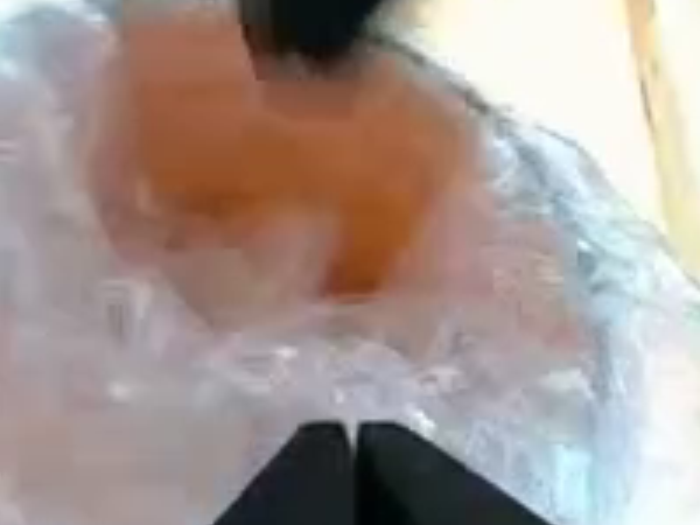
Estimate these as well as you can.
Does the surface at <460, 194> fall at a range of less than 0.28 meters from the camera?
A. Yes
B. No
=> A
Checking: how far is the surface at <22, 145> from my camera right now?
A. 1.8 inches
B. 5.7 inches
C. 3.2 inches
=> B
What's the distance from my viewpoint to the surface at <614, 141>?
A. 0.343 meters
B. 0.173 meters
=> A
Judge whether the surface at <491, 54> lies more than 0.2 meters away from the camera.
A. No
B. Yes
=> B
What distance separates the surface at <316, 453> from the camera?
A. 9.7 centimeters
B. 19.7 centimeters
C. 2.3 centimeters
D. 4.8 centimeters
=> A
